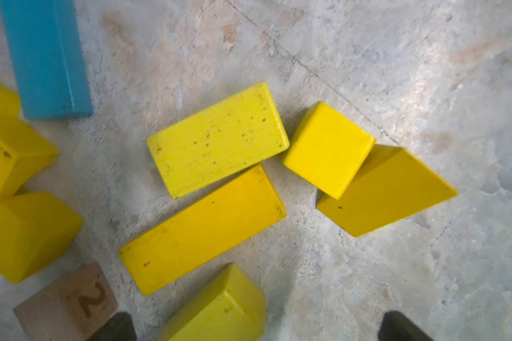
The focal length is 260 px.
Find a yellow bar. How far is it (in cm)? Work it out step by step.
Position in the image: (244, 207)
Endpoints: (129, 272), (274, 189)
Size in pixels = sqrt((274 - 129)^2 + (272 - 189)^2) = 167 px
Physical size ≈ 8.9 cm
Depth = focal length * physical size / size in pixels = 260 * 8.9 / 167 = 13.9 cm
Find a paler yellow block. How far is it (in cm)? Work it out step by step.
Position in the image: (234, 135)
Endpoints: (158, 168), (278, 114)
Size in pixels = sqrt((278 - 158)^2 + (168 - 114)^2) = 132 px
Physical size ≈ 5.8 cm
Depth = focal length * physical size / size in pixels = 260 * 5.8 / 132 = 11.4 cm
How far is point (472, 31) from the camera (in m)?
0.128
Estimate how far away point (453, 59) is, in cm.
13.0
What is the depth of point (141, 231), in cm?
15.3
